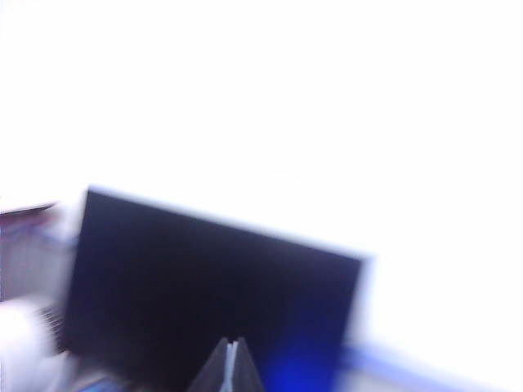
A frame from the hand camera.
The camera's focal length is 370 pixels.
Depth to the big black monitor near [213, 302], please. 0.567 metres
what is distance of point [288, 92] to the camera 0.596 metres
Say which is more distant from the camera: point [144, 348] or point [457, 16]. point [144, 348]
